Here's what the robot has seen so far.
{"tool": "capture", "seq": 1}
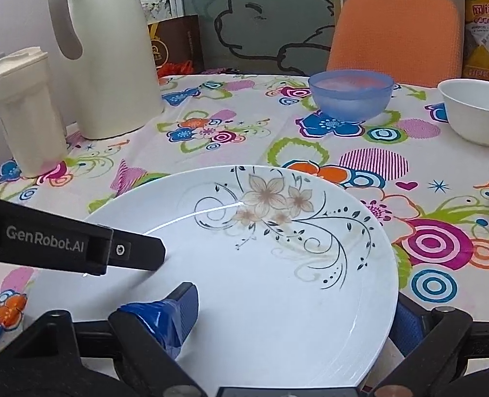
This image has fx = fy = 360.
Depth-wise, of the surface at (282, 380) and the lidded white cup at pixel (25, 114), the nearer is the surface at (282, 380).
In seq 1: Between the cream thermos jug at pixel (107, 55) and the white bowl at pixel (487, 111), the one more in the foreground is the white bowl.
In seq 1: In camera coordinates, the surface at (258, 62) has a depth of 65.9 in.
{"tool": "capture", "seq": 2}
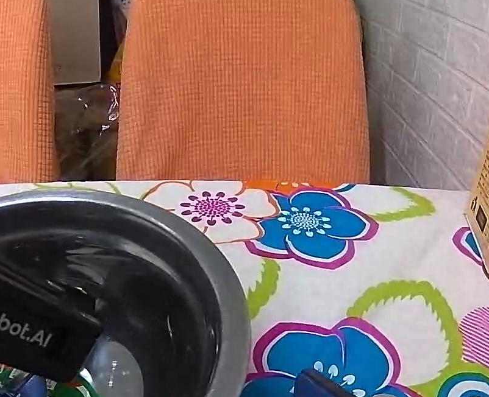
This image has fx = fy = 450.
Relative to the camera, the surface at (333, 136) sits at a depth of 27.8 in.
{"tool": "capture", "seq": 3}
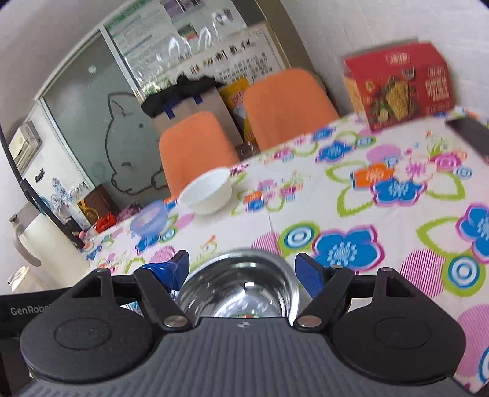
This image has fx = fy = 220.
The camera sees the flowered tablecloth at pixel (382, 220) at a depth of 9.2 in.
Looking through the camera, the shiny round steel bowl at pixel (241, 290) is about 9.6 in away.
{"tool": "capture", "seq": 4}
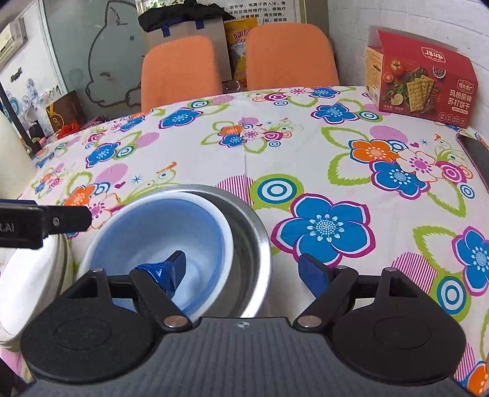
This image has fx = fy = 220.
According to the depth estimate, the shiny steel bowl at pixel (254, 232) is 5.8 in from the camera.
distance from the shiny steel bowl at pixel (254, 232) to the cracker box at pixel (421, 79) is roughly 16.2 in
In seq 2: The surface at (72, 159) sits 34.0 in from the camera.
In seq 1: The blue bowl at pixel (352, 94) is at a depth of 14.0 in.
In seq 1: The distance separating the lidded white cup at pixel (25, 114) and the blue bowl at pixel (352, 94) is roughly 14.5 in.
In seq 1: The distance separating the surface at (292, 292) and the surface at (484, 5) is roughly 52.2 in.
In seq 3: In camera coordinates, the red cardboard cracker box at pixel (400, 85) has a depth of 12.9 in.
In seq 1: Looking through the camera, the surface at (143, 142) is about 16.9 in away.
